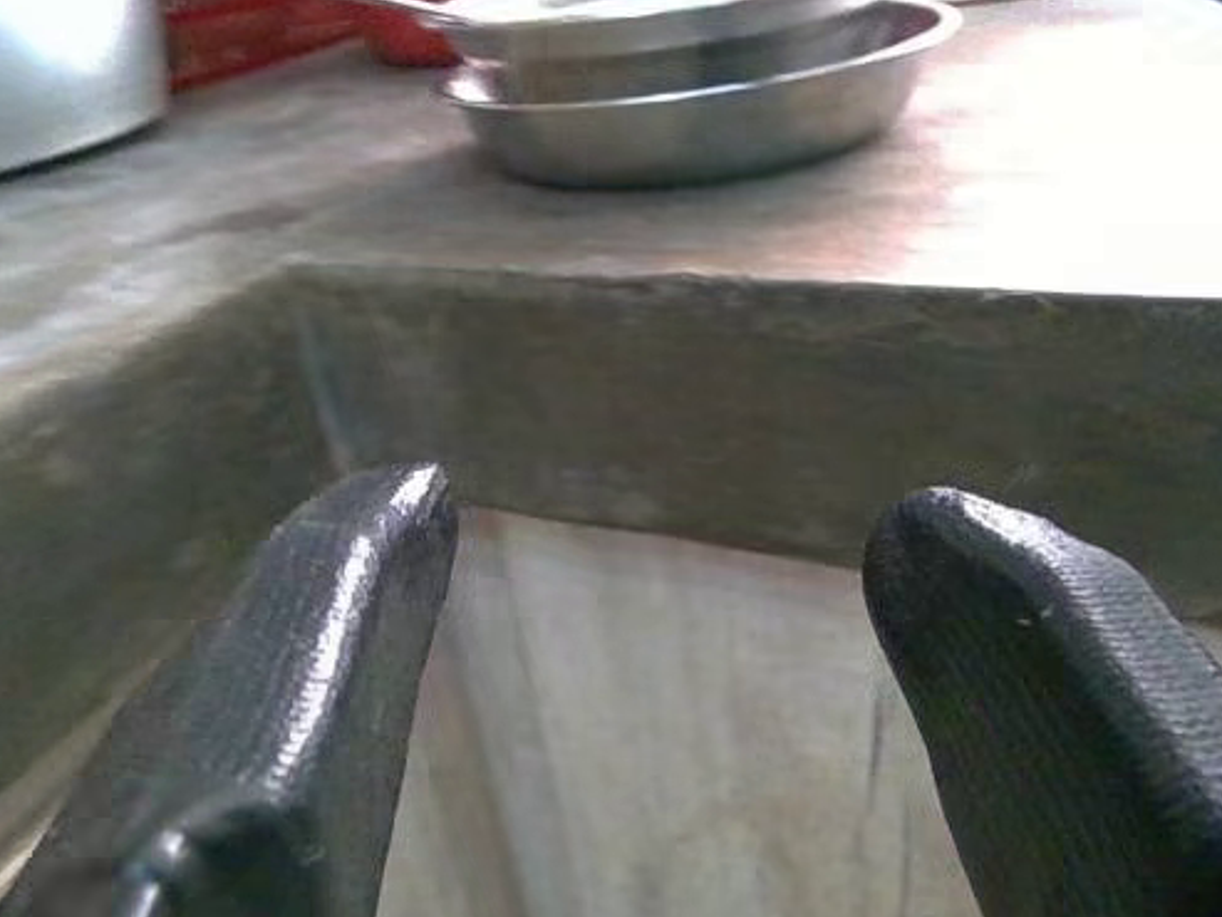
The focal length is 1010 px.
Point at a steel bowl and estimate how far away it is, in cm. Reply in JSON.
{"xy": [712, 135], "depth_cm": 27.9}
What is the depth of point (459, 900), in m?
0.413
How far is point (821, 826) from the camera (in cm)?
34.9
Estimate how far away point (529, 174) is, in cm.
31.7
